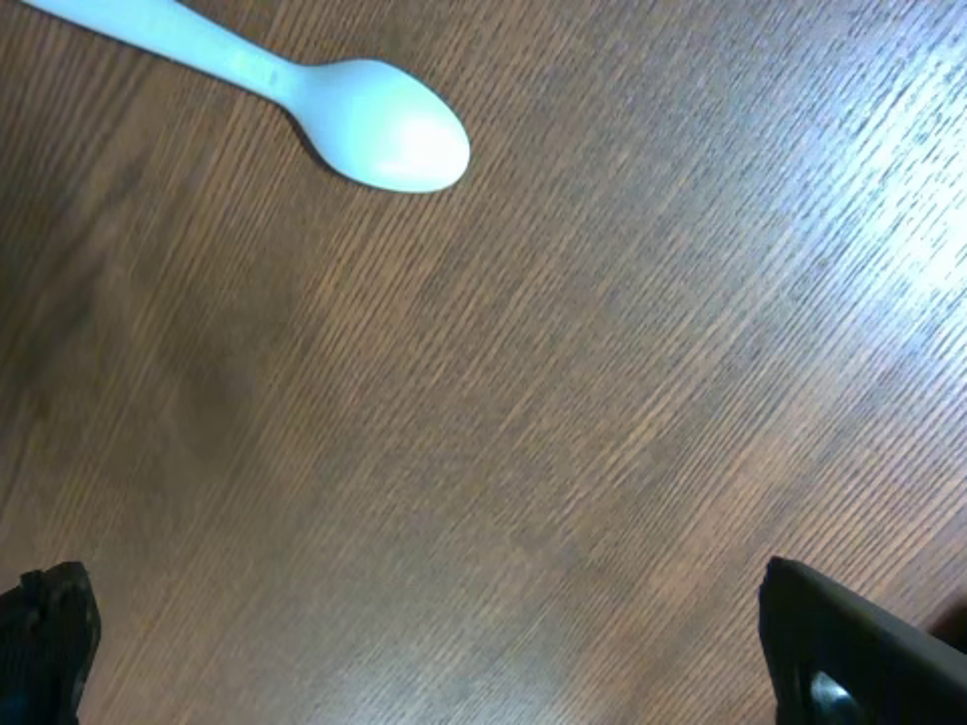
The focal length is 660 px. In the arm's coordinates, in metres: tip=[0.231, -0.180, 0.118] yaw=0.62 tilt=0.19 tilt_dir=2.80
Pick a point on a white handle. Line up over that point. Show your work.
White handle: at (182, 41)
Going straight down, the gripper lands at: (456, 362)
Error right in the picture ≈ -0.084 m
Error up in the picture ≈ 0.098 m
Picture right, in the arm's axes = (cos(yaw), sin(yaw)) = (cos(0.62), sin(0.62)) = (0.814, 0.581)
Picture up, in the arm's axes = (-sin(yaw), cos(yaw)) = (-0.581, 0.814)
Move = error right × picture right + error up × picture up = -0.084 × (0.814, 0.581) + 0.098 × (-0.581, 0.814) = (-0.125, 0.031) m
New position = tip + move = (0.231, -0.180) + (-0.125, 0.031) = (0.106, -0.149) m
Distance to move = √((-0.125)² + 0.031²) = 0.129 m
Lined up before moving (within 0.02 m)? 0.129 ≥ 0.02, so no
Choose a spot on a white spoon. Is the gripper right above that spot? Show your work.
White spoon: at (383, 129)
Going straight down, the gripper lands at: (456, 362)
Error right in the picture ≈ -0.022 m
Error up in the picture ≈ 0.072 m
Picture right, in the arm's axes = (cos(yaw), sin(yaw)) = (cos(0.62), sin(0.62)) = (0.814, 0.581)
Picture up, in the arm's axes = (-sin(yaw), cos(yaw)) = (-0.581, 0.814)
Move = error right × picture right + error up × picture up = -0.022 × (0.814, 0.581) + 0.072 × (-0.581, 0.814) = (-0.060, 0.046) m
New position = tip + move = (0.231, -0.180) + (-0.060, 0.046) = (0.171, -0.134) m
Distance to move = √((-0.060)² + 0.046²) = 0.076 m
Lined up (within 0.02 m)? 0.076 ≥ 0.02, so no
